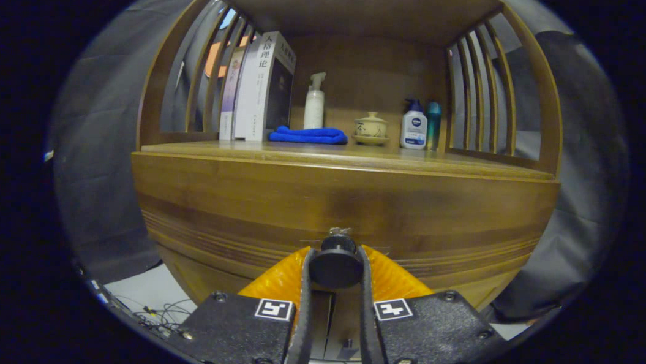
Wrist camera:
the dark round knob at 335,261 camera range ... 11.3 centimeters
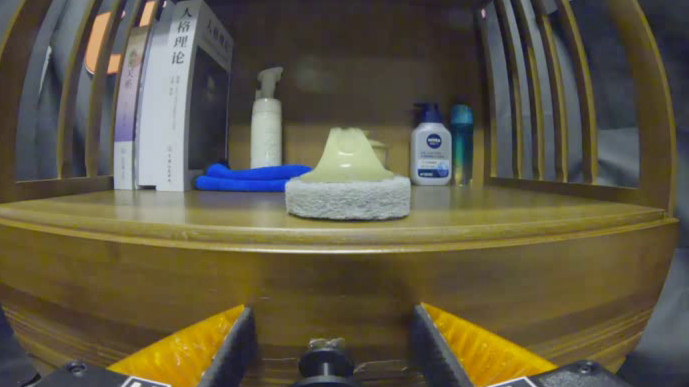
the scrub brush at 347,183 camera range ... 16.4 centimeters
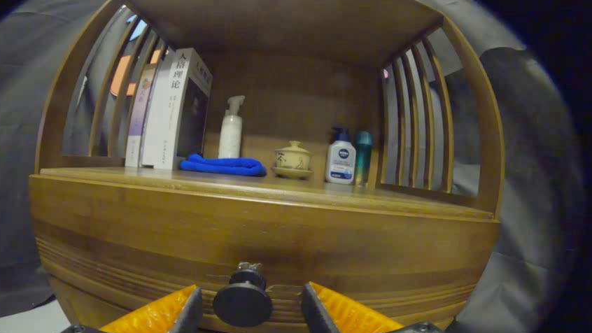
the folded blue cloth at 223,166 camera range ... 35.2 centimeters
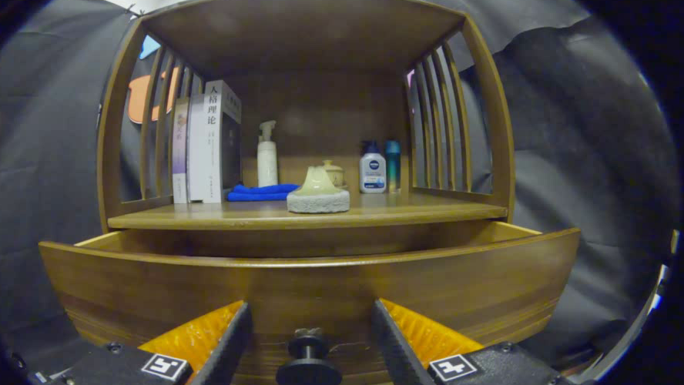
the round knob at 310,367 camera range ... 9.3 centimeters
